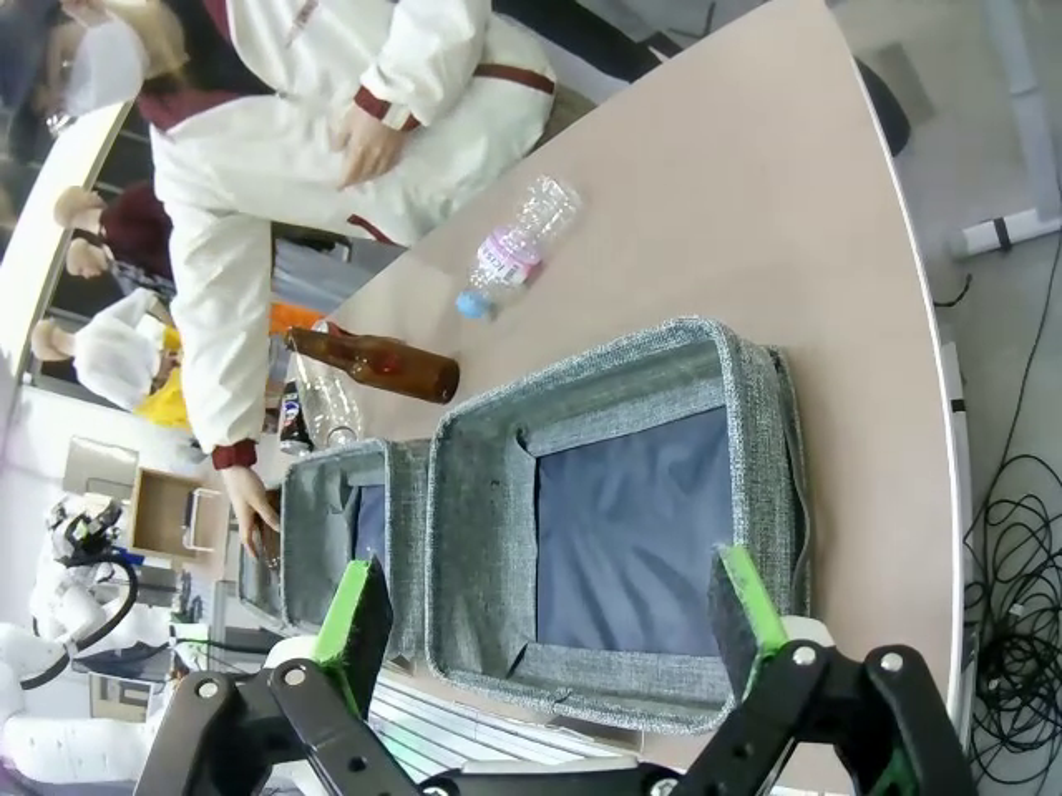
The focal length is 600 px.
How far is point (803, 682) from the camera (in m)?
0.088
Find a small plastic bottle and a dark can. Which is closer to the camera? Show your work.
Small plastic bottle: at (510, 256), depth ≈ 56.2 cm
Dark can: at (292, 418), depth ≈ 100.8 cm
Comparison: 56.2 < 100.8
Closer: small plastic bottle
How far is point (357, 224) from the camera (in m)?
0.818
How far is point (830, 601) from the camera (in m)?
0.305
